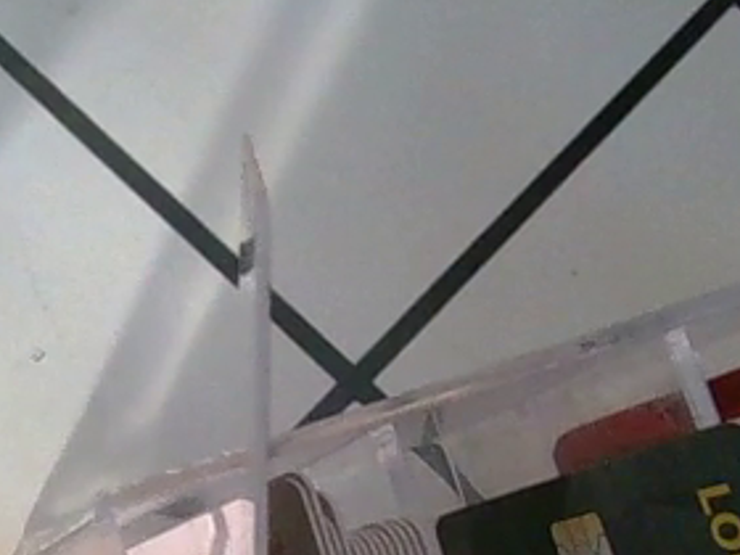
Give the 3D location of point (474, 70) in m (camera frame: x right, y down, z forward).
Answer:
(0.017, -0.035, 0.191)

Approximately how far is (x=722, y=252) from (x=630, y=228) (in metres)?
0.016

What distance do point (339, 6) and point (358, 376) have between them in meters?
0.066

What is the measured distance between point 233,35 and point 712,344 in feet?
0.316

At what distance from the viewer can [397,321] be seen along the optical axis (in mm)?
175

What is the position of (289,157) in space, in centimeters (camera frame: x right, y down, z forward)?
(-1.4, -2.0, 18.0)

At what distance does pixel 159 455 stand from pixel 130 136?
54 mm

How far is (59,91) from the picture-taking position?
0.580 feet

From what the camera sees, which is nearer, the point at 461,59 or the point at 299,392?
the point at 299,392

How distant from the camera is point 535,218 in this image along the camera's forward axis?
0.184 meters

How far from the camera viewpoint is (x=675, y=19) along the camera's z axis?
20.0 centimetres

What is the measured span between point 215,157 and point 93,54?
28mm

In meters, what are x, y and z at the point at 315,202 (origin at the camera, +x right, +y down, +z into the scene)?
(-0.009, -0.012, 0.179)

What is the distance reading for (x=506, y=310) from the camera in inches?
7.02

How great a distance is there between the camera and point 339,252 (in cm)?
17.6

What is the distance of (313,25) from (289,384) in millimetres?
64

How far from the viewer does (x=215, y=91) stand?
18.1cm

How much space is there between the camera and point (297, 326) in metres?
0.172

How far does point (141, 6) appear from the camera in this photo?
7.24 inches
